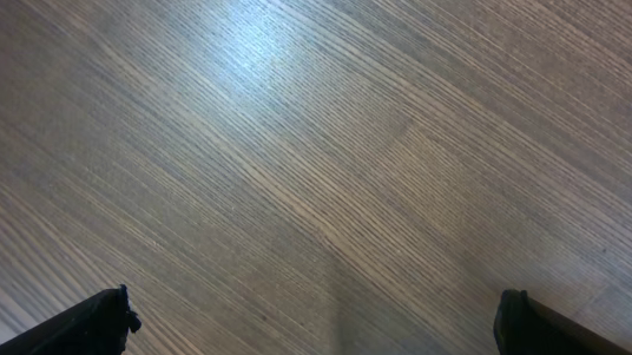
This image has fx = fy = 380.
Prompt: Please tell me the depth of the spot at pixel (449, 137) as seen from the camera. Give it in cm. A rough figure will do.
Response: That's 25cm.

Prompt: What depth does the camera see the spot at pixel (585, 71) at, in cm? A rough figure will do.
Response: The camera is 24cm from the spot at pixel (585, 71).

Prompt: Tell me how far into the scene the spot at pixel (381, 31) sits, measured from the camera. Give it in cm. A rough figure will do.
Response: I'd say 25cm.

